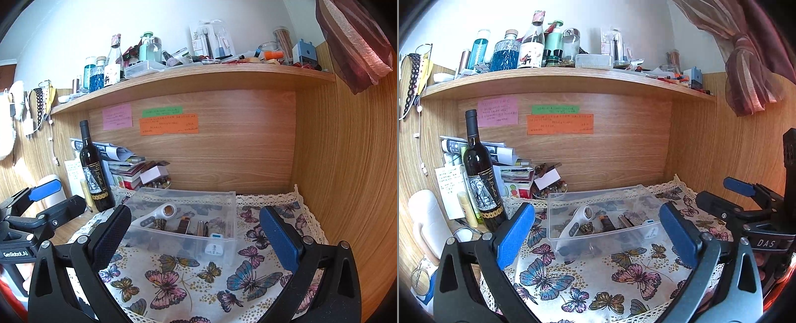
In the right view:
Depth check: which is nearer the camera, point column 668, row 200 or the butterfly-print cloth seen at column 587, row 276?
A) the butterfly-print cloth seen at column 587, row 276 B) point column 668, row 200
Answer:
A
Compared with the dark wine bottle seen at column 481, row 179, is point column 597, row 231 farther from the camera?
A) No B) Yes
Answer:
B
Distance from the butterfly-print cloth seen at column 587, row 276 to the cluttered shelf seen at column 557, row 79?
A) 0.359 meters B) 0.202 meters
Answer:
A
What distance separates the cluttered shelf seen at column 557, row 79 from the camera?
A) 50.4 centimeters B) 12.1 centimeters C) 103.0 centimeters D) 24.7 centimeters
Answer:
D
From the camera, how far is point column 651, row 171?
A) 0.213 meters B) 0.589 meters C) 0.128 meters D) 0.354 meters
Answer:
B
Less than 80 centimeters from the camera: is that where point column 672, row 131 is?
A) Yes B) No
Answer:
A
